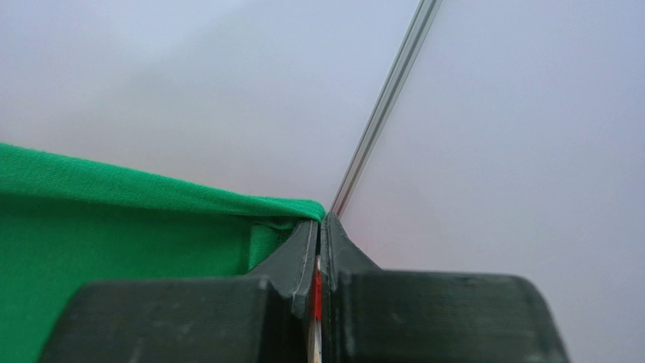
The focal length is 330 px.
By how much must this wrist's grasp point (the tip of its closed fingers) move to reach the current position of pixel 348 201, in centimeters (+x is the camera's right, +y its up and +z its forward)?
(8.1, -3.8, 70.8)

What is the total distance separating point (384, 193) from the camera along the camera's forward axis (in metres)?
0.69

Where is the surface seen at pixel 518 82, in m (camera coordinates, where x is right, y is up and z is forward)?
(0.255, 0.125, 0.410)

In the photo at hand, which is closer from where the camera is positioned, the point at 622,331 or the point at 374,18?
the point at 622,331

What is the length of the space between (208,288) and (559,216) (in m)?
0.40

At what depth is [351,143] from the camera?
79.0 cm

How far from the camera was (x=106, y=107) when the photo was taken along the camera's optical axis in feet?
2.14

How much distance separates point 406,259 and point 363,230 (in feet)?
0.61

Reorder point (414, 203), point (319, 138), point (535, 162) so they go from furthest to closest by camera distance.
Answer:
point (319, 138)
point (414, 203)
point (535, 162)

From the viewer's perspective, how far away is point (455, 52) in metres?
0.54

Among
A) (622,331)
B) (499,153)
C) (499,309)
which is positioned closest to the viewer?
(499,309)

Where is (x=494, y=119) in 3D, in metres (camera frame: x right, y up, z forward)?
(0.239, 0.083, 0.439)

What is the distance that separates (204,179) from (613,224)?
74.0 centimetres

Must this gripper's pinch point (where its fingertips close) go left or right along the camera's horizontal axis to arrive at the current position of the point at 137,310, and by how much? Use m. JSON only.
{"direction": "left", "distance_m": 0.017}

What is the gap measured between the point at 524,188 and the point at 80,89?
77.2cm

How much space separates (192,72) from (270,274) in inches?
25.64

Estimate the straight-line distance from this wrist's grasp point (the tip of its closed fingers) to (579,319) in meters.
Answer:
0.32

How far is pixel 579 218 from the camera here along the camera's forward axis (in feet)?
1.05

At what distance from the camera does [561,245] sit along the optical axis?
332 millimetres

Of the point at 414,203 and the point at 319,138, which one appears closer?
the point at 414,203

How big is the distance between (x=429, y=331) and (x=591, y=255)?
0.37 meters

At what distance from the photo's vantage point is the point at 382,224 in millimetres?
674

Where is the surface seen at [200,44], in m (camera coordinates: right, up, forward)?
(-0.223, 0.257, 0.610)

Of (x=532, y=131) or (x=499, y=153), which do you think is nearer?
(x=532, y=131)

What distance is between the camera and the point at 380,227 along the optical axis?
680 mm

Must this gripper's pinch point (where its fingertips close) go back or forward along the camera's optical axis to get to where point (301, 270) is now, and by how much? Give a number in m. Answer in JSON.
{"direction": "back", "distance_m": 0.067}

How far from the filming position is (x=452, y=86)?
533mm
